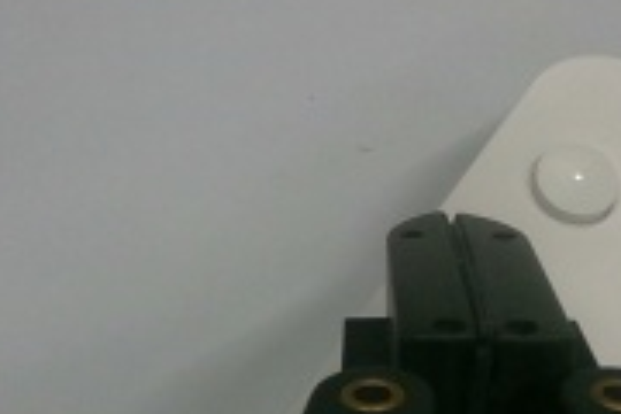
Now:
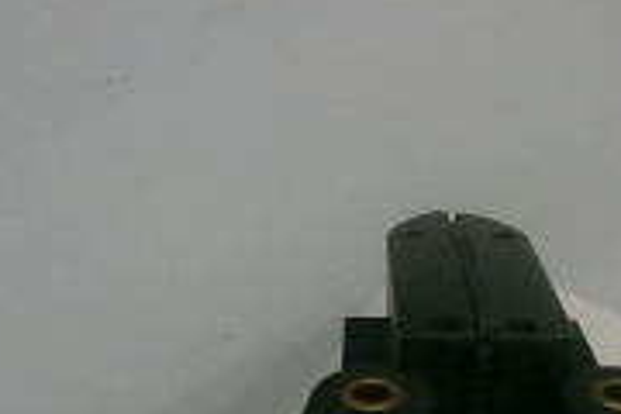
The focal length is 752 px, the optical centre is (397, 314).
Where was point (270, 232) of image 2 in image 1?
[394, 64]
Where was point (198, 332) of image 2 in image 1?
[331, 149]
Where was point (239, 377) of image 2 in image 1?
[372, 189]
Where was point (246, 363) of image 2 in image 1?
[377, 178]
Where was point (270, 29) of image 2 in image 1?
out of view
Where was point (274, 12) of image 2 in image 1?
out of view
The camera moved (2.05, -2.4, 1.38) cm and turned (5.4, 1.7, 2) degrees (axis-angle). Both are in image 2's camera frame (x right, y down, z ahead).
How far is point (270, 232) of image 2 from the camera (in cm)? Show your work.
Match in image 1: (394, 64)
Lens distortion: small
With the camera's turn undone = (394, 64) rotated by (-5.4, -1.7, -2) degrees = (365, 141)
Disparity in x = 365 - 270 = 95 px
Pixels from centre = 365 - 397 = -32 px
Depth = (focal length · move right - pixels from centre · move ahead) / disparity = (752 · 2.05 - (-32) · 1.38) / 95 = (1541.6 - (-44.16)) / 95 = 1585.76 / 95 = 16.7 cm
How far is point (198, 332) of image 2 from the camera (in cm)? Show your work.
Match in image 1: (331, 149)
Lens distortion: small
With the camera's turn undone = (331, 149) rotated by (-5.4, -1.7, -2) degrees = (305, 224)
Disparity in y = 224 - 332 = -108 px
Pixels from centre = 224 - 314 = -90 px
Depth = (focal length · move down - pixels from centre · move ahead) / disparity = (752 · (-2.4) - (-90) · 1.38) / (-108) = (-1804.8 - (-124.2)) / (-108) = -1680.6 / (-108) = 15.6 cm
